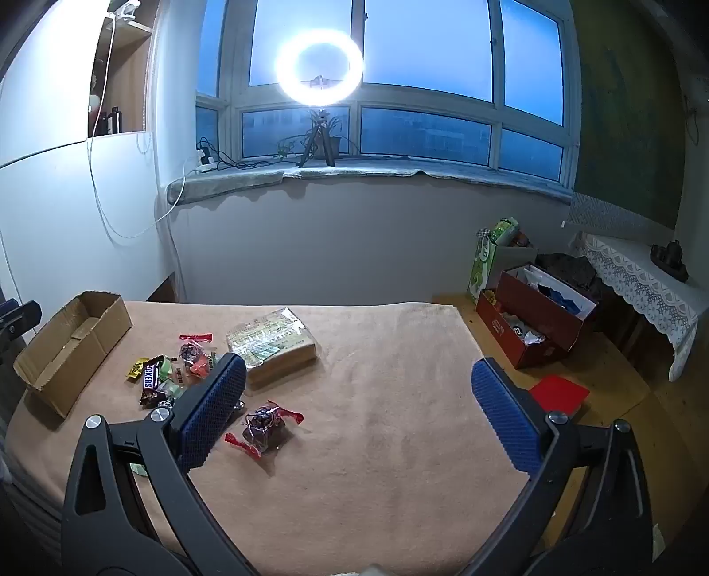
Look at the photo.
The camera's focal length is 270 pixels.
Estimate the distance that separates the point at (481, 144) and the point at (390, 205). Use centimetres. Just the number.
111.6
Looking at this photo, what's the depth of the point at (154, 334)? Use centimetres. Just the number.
36.8
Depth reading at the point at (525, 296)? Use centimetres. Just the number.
67.4
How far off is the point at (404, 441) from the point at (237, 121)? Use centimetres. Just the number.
165.1
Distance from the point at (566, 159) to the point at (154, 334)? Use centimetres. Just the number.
241.9
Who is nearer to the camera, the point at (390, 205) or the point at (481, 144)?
point at (390, 205)
